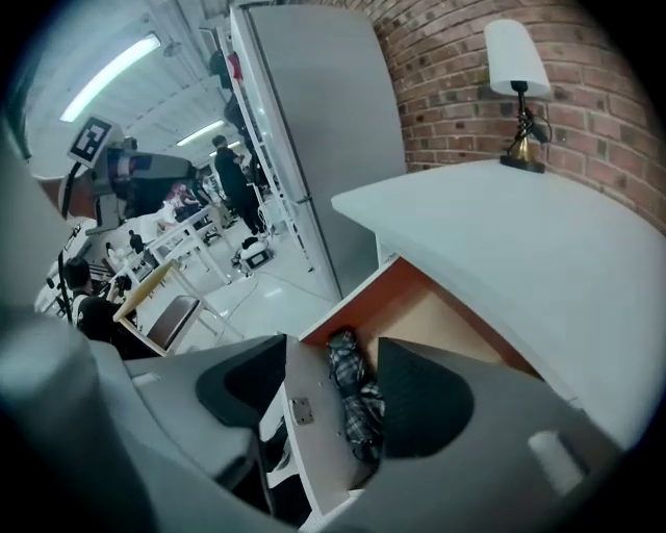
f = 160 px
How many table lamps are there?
There is one table lamp.
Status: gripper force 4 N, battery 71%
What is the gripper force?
4 N
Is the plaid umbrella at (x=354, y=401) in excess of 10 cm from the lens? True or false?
True
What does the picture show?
A robot gripper reaches into an open drawer holding a dark plaid item, beside a white tabletop with a lamp, with people working in a bright room behind.
